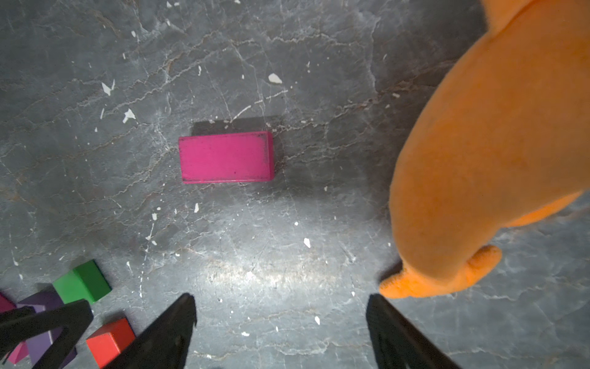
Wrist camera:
[INFO] range delta the spot at pixel [314, 303] minus the spot at pixel [344, 49]: 1.0 inches.
[INFO] distance from camera to the spot at pixel [64, 302]: 6.7 inches.
[INFO] the spot at pixel [511, 164] depth (from camera): 2.9 inches.
